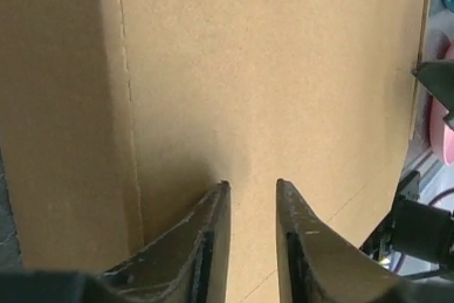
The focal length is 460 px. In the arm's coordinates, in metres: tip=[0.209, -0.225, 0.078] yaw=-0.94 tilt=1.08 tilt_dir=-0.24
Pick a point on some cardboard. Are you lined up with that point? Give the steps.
Cardboard: at (261, 1)
Going straight down, the gripper lands at: (230, 183)
Error right in the picture ≈ 0.014 m
Error up in the picture ≈ 0.059 m
Picture right, in the arm's axes = (cos(yaw), sin(yaw)) = (cos(-0.94), sin(-0.94)) = (0.590, -0.808)
Picture up, in the arm's axes = (-sin(yaw), cos(yaw)) = (0.808, 0.590)
Move = error right × picture right + error up × picture up = 0.014 × (0.590, -0.808) + 0.059 × (0.808, 0.590) = (0.056, 0.023) m
New position = tip + move = (0.209, -0.225) + (0.056, 0.023) = (0.265, -0.202) m
Distance to move = √(0.056² + 0.023²) = 0.061 m
Lined up (within 0.02 m)? 0.061 ≥ 0.02, so no
